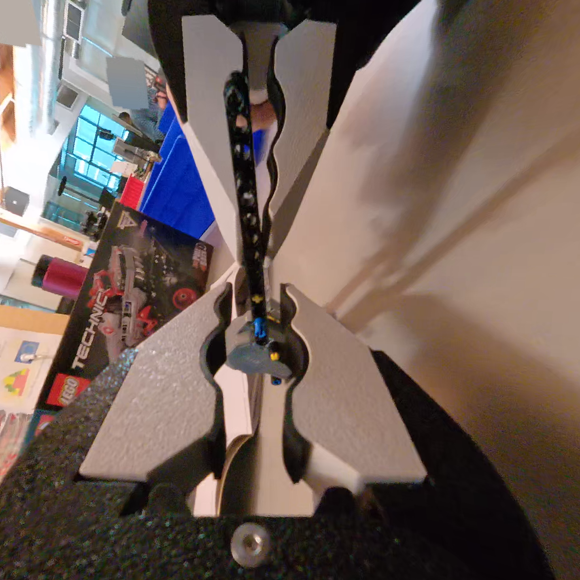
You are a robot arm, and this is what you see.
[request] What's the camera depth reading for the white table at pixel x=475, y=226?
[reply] approx. 156 mm
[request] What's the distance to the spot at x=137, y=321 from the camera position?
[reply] approx. 357 mm
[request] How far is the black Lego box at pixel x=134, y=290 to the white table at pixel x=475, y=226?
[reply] approx. 343 mm
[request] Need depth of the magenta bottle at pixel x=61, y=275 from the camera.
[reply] approx. 501 mm
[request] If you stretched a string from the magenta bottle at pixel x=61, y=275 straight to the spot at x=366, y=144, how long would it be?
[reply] approx. 503 mm
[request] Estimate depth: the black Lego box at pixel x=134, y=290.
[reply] approx. 371 mm
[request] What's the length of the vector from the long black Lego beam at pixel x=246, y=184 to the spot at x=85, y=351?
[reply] approx. 291 mm
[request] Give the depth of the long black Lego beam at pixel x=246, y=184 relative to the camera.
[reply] approx. 122 mm
